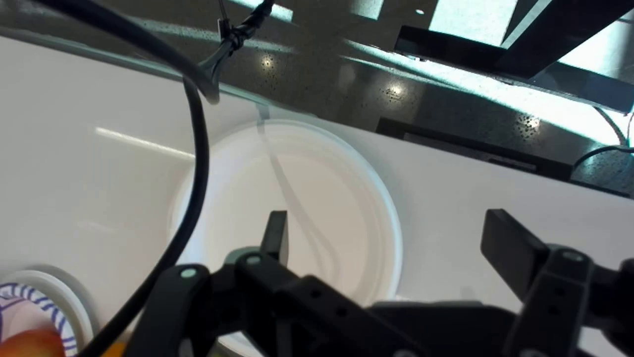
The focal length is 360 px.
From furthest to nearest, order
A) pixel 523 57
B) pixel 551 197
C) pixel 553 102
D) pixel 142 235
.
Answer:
1. pixel 553 102
2. pixel 523 57
3. pixel 142 235
4. pixel 551 197

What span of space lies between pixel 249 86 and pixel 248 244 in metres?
1.005

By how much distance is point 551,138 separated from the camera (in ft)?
3.440

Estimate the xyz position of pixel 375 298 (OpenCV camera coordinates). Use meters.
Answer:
(0.051, 0.108, 0.333)

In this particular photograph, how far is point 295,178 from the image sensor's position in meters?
0.347

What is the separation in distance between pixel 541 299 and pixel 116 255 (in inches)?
16.61

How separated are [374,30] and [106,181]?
97.3 cm

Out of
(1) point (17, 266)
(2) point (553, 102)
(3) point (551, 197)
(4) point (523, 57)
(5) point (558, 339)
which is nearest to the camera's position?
(5) point (558, 339)

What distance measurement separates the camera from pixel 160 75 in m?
0.393

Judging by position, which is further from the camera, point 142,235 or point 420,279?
point 142,235

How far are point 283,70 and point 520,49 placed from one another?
2.358 feet

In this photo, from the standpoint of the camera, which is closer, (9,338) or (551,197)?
(551,197)

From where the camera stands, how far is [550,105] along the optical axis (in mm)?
1042

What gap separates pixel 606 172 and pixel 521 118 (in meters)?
0.269

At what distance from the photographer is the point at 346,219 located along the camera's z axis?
1.107 feet

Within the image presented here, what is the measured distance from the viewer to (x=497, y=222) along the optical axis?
5.80 inches

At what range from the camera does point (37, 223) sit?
1.399 ft

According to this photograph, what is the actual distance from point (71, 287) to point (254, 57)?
39.48 inches

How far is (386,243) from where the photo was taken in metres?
0.330

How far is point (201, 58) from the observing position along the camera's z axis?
1283 mm

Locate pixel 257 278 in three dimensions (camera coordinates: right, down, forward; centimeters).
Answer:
(-1.8, 2.9, 10.7)

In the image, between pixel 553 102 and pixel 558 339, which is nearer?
pixel 558 339

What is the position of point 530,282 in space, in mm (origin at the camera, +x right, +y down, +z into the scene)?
(74, 36, 127)
